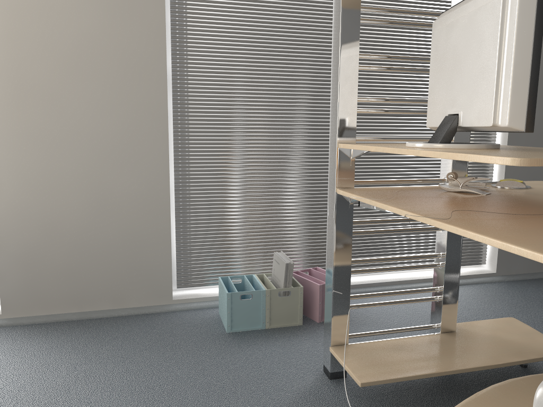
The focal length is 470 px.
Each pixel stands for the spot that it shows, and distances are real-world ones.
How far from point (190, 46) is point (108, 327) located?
1424mm

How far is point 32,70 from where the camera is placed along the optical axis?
212 cm

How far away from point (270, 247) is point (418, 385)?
1.12 metres

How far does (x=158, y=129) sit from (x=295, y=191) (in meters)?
0.81

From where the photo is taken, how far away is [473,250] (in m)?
2.98

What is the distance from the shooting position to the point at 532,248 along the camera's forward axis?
830mm

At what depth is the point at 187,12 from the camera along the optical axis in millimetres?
2314

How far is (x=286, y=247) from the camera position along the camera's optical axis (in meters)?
2.64

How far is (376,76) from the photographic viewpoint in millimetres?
2623

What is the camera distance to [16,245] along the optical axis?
221 cm

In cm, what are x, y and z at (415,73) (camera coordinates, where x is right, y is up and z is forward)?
(82, 74, 268)

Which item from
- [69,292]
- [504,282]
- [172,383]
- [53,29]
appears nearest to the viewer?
[172,383]

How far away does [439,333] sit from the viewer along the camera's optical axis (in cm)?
188

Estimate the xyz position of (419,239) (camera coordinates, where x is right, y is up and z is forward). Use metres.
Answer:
(0.90, -0.22, 2.86)

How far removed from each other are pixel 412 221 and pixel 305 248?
963mm

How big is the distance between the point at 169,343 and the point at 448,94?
4.97ft

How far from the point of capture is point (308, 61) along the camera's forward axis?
2509 millimetres

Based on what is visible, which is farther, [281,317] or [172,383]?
[281,317]

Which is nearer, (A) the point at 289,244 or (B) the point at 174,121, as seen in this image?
(B) the point at 174,121

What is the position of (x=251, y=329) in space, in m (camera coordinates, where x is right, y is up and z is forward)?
(-0.09, -0.59, 2.21)

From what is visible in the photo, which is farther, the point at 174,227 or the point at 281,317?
the point at 174,227

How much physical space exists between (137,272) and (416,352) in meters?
1.39

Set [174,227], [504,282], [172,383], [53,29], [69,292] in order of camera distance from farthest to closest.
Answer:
1. [504,282]
2. [174,227]
3. [69,292]
4. [53,29]
5. [172,383]
